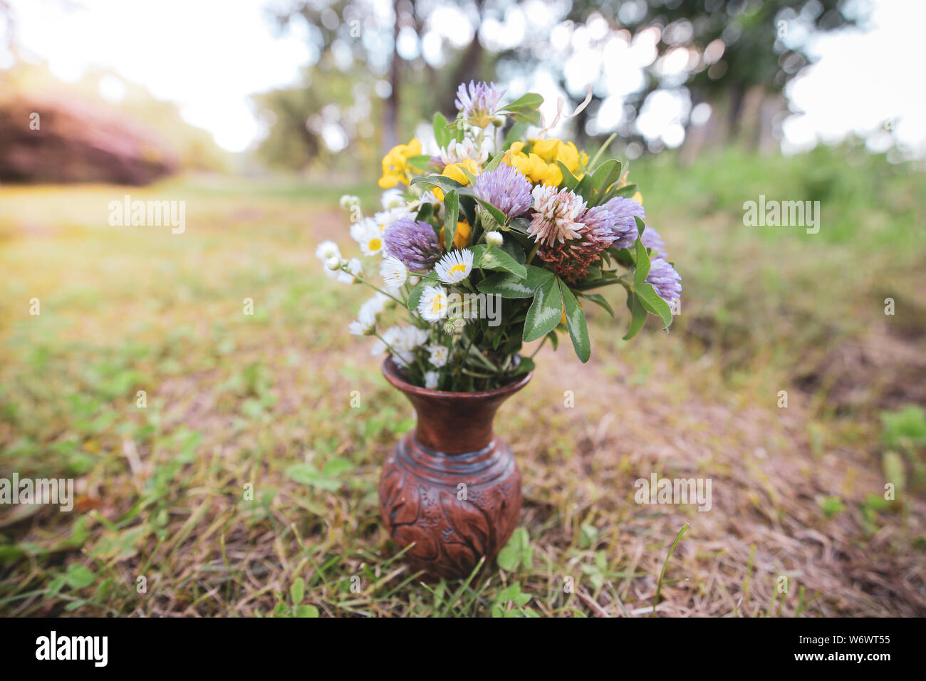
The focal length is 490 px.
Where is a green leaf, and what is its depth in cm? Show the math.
Location: (576, 323)
Edge pixels: (561, 280), (586, 361)
Apparent size = √((586 - 561)² + (361 - 280)²) = 85 px
True size ≈ 3.3 cm
Depth = focal length × true size / apparent size = 490 × 3.3 / 85 = 19.0 cm
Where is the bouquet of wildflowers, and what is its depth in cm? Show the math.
Location: (497, 246)
Edge pixels: (339, 280), (644, 213)
Apparent size = √((644 - 339)² + (280 - 213)²) = 312 px
True size ≈ 12.8 cm
Depth = focal length × true size / apparent size = 490 × 12.8 / 312 = 20.1 cm
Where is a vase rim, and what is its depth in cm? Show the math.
Location: (429, 392)
Edge pixels: (386, 379), (523, 387)
Apparent size = √((523 - 386)² + (387 - 379)²) = 137 px
True size ≈ 6.3 cm
Depth = focal length × true size / apparent size = 490 × 6.3 / 137 = 22.5 cm
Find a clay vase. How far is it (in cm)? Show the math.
Location: (451, 479)
Edge pixels: (449, 577), (451, 394)
Apparent size = √((451 - 449)² + (577 - 394)²) = 183 px
True size ≈ 9.1 cm
Depth = focal length × true size / apparent size = 490 × 9.1 / 183 = 24.4 cm
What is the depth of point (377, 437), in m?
0.355
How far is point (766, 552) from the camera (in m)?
0.302
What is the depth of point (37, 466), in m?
0.341
